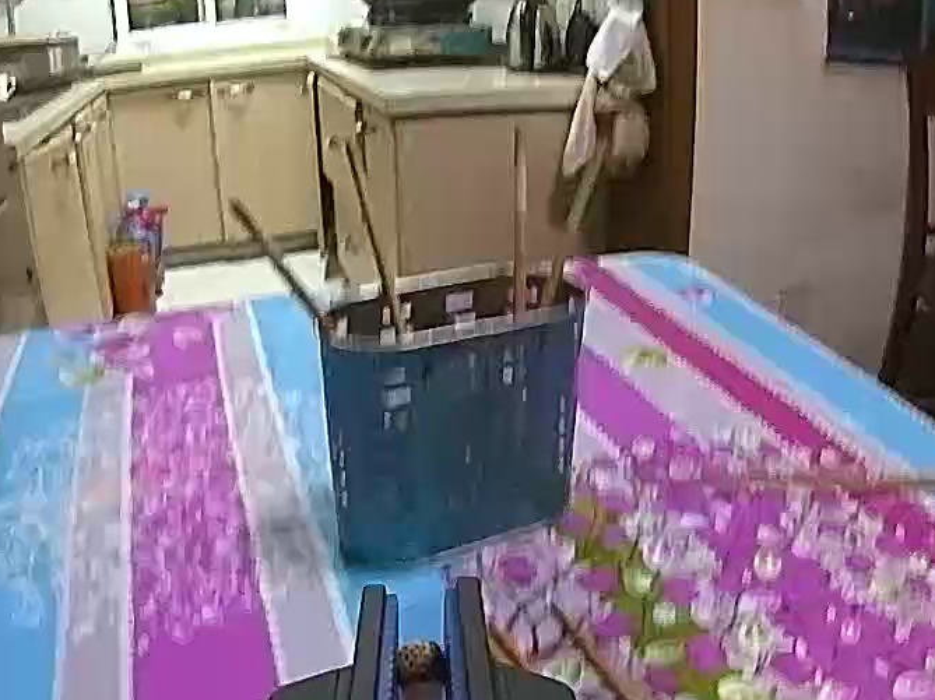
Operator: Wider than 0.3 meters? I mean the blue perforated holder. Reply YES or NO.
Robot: NO
